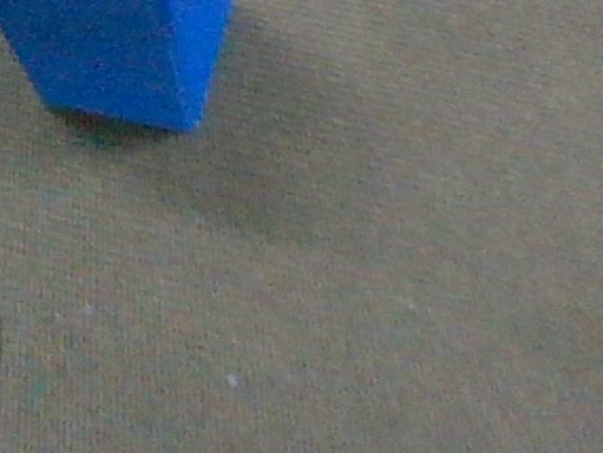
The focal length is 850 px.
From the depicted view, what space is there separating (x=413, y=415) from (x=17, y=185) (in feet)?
0.388

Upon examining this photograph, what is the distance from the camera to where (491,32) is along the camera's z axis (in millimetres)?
244

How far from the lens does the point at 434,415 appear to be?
0.211 m

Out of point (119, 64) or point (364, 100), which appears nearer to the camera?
point (119, 64)

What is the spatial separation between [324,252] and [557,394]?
0.218ft

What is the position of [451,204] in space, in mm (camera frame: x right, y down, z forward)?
(40, -6, 227)

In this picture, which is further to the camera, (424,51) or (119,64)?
(424,51)

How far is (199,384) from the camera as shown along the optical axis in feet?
0.693

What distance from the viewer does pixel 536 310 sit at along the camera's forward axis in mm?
219

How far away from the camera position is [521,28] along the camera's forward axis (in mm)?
245

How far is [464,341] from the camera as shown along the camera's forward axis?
0.216 meters

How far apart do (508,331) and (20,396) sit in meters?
0.122

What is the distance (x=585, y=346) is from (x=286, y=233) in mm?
80

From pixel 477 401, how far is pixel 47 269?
113mm

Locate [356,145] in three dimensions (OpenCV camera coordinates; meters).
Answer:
(0.015, -0.023, 0.231)

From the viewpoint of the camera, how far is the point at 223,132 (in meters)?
0.231

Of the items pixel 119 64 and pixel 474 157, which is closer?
pixel 119 64

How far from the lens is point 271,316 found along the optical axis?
21.7cm

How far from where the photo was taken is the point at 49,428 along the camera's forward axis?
0.207 metres

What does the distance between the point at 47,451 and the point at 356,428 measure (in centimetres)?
7.4

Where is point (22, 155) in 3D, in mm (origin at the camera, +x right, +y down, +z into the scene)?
(-76, -20, 226)
